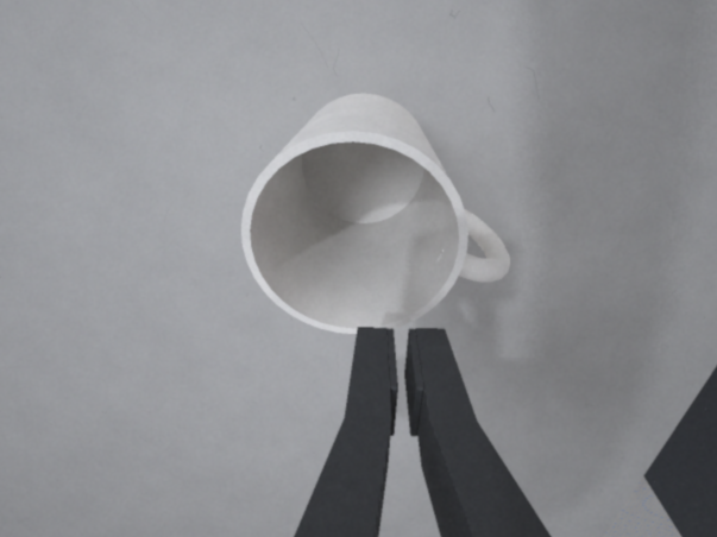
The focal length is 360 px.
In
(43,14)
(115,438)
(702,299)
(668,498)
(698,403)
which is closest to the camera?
(43,14)

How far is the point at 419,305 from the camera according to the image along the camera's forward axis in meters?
0.140

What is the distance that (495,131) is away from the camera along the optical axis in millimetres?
203

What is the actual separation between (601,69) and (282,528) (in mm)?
560

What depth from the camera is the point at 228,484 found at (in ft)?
1.348

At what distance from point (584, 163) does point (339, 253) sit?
15.3 centimetres

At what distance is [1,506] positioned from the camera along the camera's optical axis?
1.514ft

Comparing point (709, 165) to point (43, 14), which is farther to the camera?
point (709, 165)

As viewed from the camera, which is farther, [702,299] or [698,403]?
[698,403]

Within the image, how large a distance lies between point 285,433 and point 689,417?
0.680 metres

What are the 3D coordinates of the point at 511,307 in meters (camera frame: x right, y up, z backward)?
(0.113, -0.028, -0.266)

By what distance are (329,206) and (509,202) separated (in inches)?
4.42

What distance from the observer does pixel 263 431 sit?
0.357 meters

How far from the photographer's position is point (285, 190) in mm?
176

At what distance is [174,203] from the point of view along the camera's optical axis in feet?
0.768

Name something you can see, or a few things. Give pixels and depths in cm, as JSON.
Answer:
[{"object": "mug", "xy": [362, 221], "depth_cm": 23.1}]

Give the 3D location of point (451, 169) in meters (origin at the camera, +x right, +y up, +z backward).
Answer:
(0.055, 0.060, -0.215)

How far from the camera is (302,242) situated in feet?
0.587
